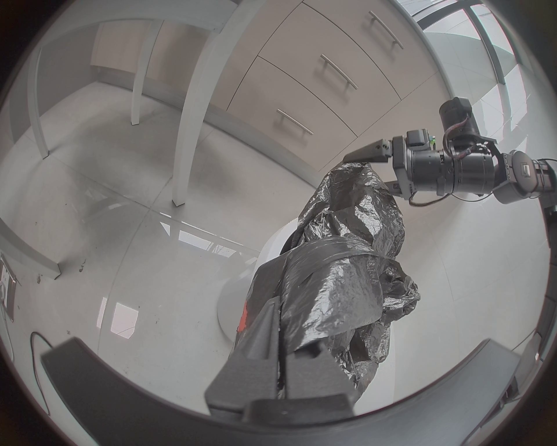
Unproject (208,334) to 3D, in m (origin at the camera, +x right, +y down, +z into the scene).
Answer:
(-0.141, 0.226, 0.248)

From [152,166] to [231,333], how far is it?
473 mm

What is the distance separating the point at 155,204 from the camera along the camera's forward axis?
30.3cm

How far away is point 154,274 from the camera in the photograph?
0.242 metres

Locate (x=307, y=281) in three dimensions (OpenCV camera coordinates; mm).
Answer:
(17, 31, 77)

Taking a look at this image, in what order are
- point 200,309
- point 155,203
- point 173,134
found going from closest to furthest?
point 200,309 < point 155,203 < point 173,134

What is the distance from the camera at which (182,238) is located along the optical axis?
312mm

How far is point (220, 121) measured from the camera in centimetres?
53.8

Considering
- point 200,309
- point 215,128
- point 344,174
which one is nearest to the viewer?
point 344,174

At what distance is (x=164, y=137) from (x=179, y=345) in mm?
585

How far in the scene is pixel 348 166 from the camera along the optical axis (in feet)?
0.619

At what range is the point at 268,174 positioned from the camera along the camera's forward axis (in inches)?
24.01

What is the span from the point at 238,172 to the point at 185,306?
17.38 inches

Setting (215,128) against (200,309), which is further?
(215,128)

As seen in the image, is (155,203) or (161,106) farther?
(161,106)

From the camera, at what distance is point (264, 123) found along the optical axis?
493mm

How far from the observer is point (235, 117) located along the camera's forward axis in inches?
18.87

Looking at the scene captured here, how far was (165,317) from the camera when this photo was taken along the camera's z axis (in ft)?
0.711

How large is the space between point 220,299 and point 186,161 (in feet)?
0.951

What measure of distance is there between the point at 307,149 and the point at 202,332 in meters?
0.669

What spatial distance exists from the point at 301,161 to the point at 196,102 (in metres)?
0.573

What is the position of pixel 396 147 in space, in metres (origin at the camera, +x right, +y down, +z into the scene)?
(0.151, -0.095, 0.146)

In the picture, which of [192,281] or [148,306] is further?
[192,281]
